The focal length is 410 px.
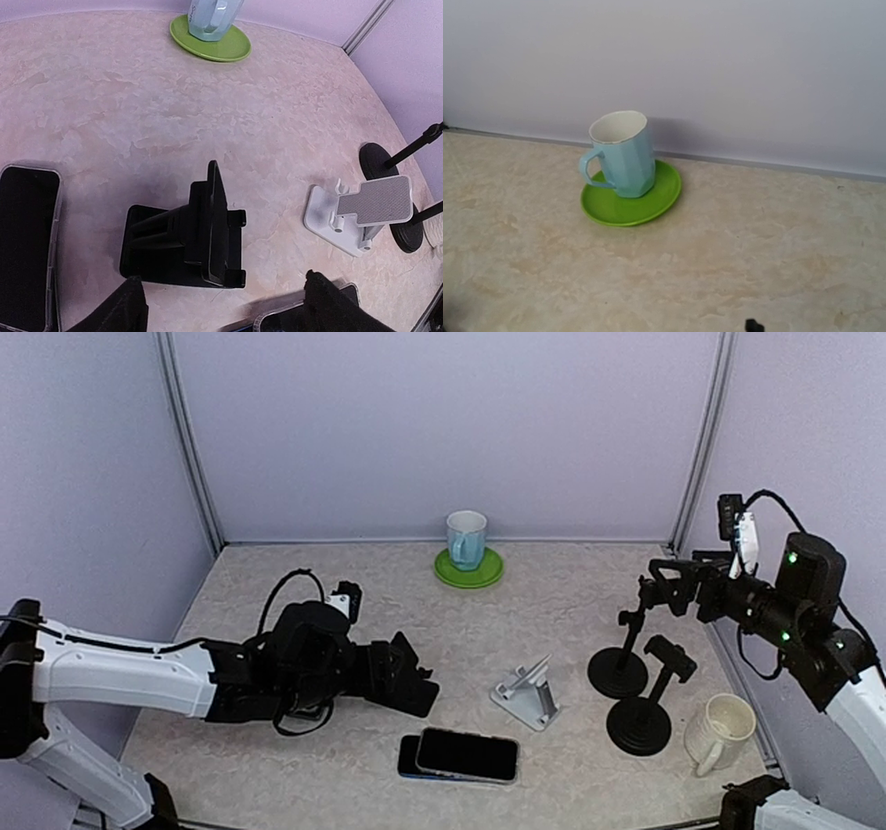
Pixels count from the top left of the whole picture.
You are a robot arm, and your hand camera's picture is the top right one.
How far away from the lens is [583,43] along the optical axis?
0.652m

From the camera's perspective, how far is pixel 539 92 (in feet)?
2.500

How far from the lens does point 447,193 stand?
706 millimetres

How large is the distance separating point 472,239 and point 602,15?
15.67 inches

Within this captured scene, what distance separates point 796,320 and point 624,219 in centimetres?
26.8

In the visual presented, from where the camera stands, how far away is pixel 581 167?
53.6cm

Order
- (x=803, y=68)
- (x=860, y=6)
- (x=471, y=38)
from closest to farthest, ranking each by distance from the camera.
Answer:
(x=860, y=6) → (x=803, y=68) → (x=471, y=38)

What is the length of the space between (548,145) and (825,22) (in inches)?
21.06

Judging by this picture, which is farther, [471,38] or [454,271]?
[471,38]

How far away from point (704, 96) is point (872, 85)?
24.5 centimetres

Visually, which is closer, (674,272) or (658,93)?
(674,272)

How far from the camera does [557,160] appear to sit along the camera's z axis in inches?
28.77

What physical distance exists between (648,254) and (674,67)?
0.919ft

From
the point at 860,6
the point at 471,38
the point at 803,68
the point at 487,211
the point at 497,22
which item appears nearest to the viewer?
the point at 860,6

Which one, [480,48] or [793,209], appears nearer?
[793,209]

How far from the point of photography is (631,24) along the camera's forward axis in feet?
1.957

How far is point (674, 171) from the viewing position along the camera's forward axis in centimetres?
62.1

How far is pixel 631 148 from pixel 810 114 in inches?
10.22

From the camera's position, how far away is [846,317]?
404mm

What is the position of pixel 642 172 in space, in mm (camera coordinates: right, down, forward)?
(-30, 10, 575)

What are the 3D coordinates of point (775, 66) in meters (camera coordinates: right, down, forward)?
(0.152, -0.137, 0.550)

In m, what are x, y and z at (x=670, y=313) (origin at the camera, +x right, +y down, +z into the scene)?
(0.008, 0.164, 0.447)

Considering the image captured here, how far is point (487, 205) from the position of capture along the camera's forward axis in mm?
654
